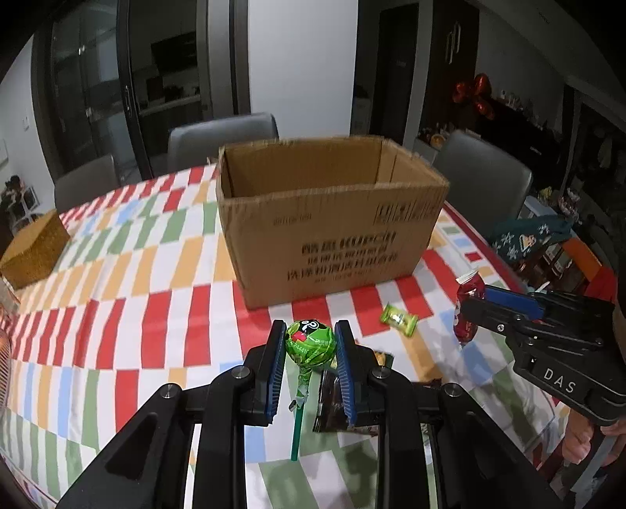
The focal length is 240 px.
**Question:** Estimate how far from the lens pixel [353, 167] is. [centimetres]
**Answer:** 33.2 cm

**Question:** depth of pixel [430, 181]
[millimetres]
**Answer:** 246 mm

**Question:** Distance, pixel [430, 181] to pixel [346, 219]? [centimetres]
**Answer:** 12.7 cm

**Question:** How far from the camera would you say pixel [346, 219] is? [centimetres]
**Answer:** 21.3 cm

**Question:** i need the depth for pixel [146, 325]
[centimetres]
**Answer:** 25.7 cm

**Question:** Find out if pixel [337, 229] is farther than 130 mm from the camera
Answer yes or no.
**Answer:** yes

